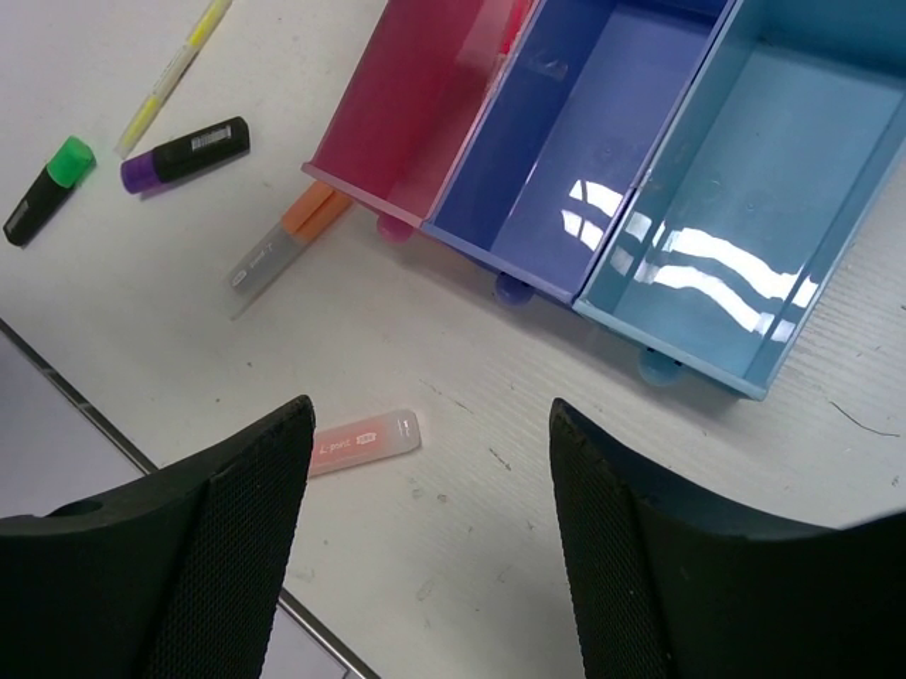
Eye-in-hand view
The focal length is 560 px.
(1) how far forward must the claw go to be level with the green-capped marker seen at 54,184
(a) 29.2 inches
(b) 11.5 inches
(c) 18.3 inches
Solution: b
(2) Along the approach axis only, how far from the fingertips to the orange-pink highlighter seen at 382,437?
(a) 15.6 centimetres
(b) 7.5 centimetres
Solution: b
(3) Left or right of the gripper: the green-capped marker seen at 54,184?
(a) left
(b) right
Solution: a
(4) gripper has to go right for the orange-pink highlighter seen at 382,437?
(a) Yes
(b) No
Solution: b
